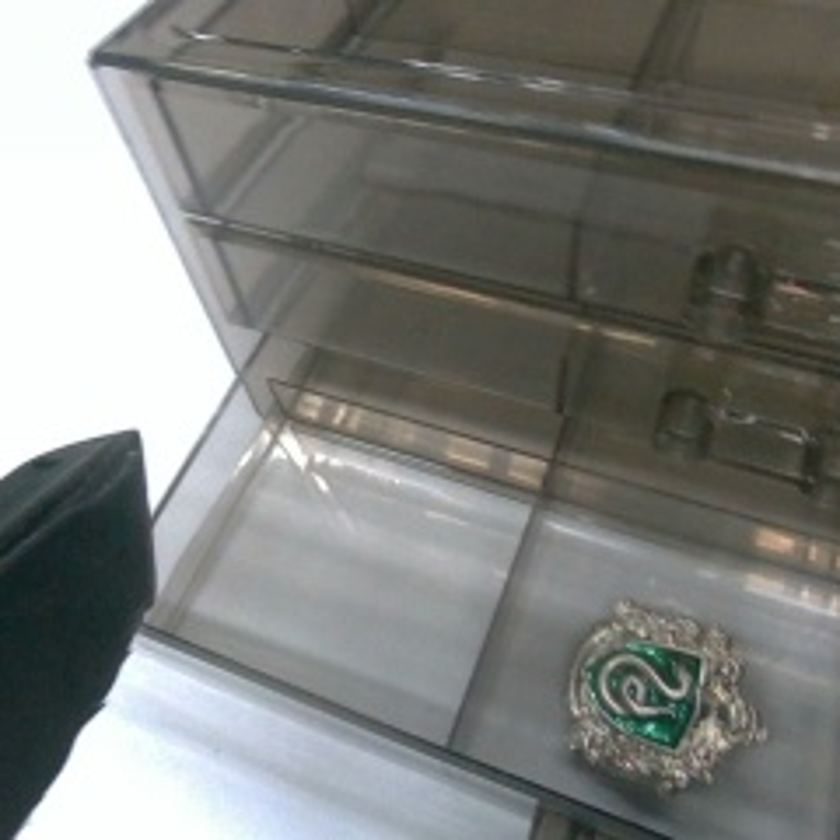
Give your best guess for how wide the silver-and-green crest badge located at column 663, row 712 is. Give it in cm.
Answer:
~4.0cm
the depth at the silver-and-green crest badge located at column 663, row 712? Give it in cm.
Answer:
~15.2cm
